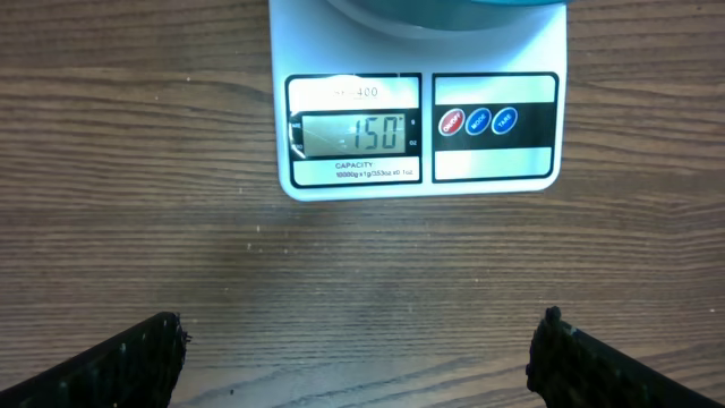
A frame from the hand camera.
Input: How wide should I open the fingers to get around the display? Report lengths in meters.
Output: ~0.020 meters
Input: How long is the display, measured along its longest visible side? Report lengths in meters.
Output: ~0.052 meters
